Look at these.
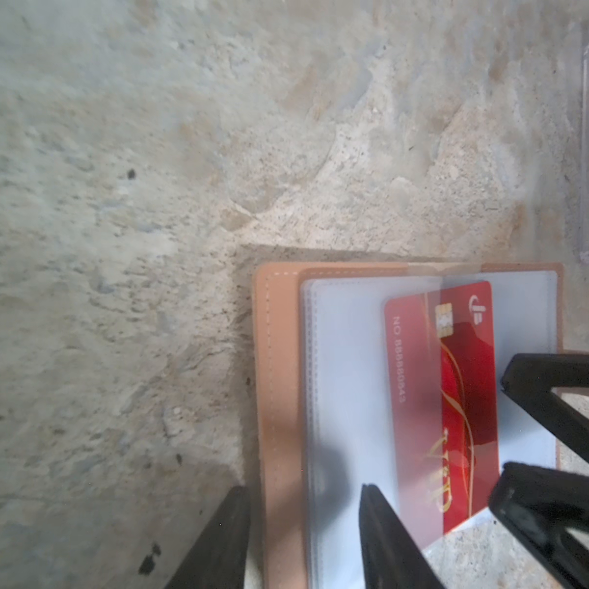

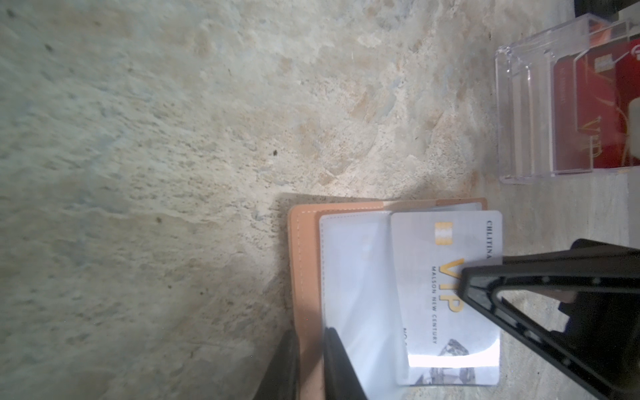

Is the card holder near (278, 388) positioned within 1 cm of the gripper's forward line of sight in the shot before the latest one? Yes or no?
no
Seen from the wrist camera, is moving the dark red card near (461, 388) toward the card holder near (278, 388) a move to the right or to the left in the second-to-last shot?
left
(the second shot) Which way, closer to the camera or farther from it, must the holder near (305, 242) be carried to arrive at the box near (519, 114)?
farther
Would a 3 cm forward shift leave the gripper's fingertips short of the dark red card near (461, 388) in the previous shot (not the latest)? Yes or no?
yes
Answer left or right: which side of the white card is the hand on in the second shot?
left
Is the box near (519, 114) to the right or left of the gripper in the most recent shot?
right
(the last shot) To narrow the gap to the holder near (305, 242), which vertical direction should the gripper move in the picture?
up
